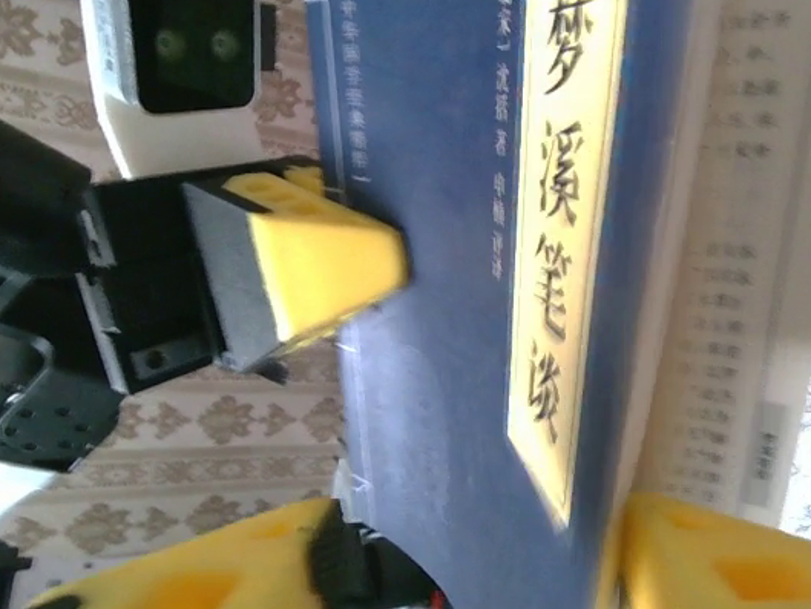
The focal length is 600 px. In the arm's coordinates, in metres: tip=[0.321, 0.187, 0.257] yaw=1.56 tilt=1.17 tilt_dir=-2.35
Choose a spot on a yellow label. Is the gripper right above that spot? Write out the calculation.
Yellow label: at (577, 0)
Where the gripper would land: (556, 517)
Error right in the picture ~ 0.034 m
Error up in the picture ~ 0.069 m
Picture right, in the arm's axes = (cos(yaw), sin(yaw)) = (cos(1.56), sin(1.56)) = (0.011, 1.000)
Picture up, in the arm's axes = (-sin(yaw), cos(yaw)) = (-1.000, 0.011)
Move = error right * picture right + error up * picture up = 0.034 * (0.011, 1.000) + 0.069 * (-1.000, 0.011) = (-0.069, 0.035) m
Goal = tip + move = (0.321, 0.187) + (-0.069, 0.035) = (0.252, 0.222) m
Distance to move = sqrt((-0.069)**2 + 0.035**2) = 0.077 m
Lined up (within 0.02 m)? 0.077 >= 0.02, so no
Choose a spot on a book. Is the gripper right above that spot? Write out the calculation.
Book: at (607, 126)
Where the gripper would land: (556, 517)
Error right in the picture ~ 0.034 m
Error up in the picture ~ 0.051 m
Picture right, in the arm's axes = (cos(yaw), sin(yaw)) = (cos(1.56), sin(1.56)) = (0.011, 1.000)
Picture up, in the arm's axes = (-sin(yaw), cos(yaw)) = (-1.000, 0.011)
Move = error right * picture right + error up * picture up = 0.034 * (0.011, 1.000) + 0.051 * (-1.000, 0.011) = (-0.051, 0.035) m
Goal = tip + move = (0.321, 0.187) + (-0.051, 0.035) = (0.270, 0.222) m
Distance to move = sqrt((-0.051)**2 + 0.035**2) = 0.062 m
Lined up (within 0.02 m)? 0.062 >= 0.02, so no
